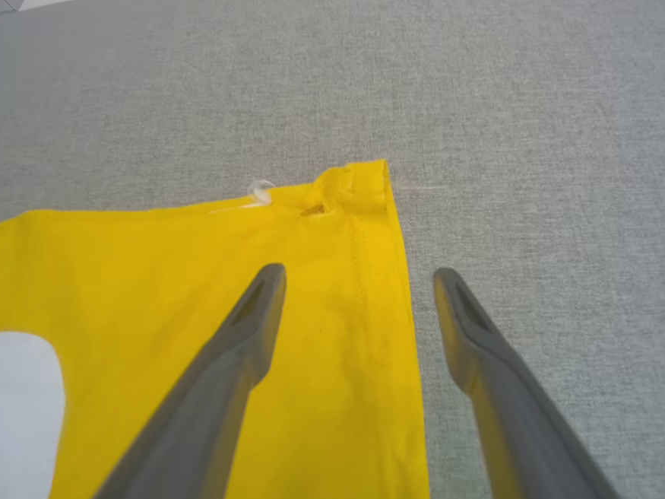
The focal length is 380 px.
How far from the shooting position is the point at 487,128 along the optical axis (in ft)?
0.572

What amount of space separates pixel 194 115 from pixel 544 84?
182mm

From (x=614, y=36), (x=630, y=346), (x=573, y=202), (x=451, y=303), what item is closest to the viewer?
(x=451, y=303)

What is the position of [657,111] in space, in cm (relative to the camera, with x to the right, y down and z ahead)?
(15.5, -6.6, 16.8)

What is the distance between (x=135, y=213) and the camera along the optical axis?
17.6cm

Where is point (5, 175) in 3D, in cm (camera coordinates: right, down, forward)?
(-17.9, -4.1, 20.4)

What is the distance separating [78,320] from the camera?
0.161 meters

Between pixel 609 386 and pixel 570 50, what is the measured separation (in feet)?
0.545

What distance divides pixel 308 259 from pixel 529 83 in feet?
0.467

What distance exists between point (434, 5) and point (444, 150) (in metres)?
0.107

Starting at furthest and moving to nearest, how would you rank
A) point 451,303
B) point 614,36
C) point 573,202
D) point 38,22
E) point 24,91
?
point 38,22 > point 24,91 > point 614,36 > point 573,202 > point 451,303

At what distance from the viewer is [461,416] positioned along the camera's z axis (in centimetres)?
13.4

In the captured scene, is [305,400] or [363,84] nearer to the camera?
[305,400]

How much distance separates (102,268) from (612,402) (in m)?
0.210

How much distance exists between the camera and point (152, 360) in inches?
5.96

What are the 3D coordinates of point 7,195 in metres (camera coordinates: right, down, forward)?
(-0.172, -0.029, 0.198)

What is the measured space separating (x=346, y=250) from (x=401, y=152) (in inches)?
2.22

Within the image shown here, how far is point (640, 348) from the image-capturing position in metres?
0.134

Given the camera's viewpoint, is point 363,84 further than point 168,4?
No

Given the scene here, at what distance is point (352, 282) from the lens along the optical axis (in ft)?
0.497

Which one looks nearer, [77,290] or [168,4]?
[77,290]

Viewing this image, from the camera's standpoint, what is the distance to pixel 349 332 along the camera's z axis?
14.6 cm

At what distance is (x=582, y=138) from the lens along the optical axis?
0.167 meters
